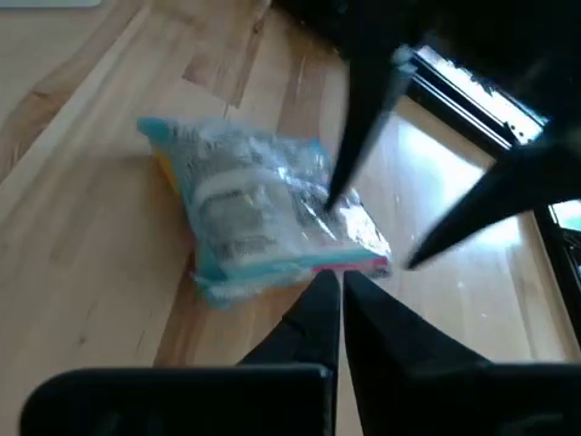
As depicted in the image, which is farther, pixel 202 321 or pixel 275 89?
pixel 275 89

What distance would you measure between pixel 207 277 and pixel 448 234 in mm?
102

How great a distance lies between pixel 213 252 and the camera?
169 millimetres

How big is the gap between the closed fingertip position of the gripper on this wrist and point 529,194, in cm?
7.7

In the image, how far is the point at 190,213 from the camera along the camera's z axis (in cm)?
18.3

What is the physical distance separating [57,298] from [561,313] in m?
0.46

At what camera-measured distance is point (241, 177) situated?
185mm

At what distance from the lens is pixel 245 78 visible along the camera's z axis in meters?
0.31

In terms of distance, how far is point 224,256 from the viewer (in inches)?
6.54

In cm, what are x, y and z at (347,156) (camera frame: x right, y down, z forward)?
(2.4, -2.6, 16.4)

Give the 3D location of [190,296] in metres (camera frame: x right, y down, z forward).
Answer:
(-0.049, 0.039, 0.198)

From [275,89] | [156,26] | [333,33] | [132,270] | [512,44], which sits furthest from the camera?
[333,33]

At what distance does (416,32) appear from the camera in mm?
139

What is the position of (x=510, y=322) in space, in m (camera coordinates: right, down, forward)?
(0.198, 0.094, 0.342)

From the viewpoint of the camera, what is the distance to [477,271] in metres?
0.35

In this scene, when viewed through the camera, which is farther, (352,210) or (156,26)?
(156,26)

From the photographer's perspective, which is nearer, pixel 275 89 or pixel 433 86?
pixel 275 89

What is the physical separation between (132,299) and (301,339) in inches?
5.45

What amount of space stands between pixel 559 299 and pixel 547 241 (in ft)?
0.27

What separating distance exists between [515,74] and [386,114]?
0.05 meters

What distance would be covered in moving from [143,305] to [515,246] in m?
0.40

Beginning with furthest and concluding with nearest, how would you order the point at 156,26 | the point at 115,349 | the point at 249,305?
the point at 156,26 > the point at 249,305 > the point at 115,349

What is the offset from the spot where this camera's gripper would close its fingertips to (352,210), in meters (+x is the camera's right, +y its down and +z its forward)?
(0.020, -0.023, 0.116)

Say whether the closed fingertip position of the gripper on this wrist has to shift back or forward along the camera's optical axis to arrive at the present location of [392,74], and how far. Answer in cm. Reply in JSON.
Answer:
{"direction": "forward", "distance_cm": 3.3}

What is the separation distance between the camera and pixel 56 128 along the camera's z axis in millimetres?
203

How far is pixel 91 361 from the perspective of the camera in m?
0.16

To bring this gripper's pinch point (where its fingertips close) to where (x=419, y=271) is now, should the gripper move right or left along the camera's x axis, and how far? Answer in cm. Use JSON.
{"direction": "right", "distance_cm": 8.7}
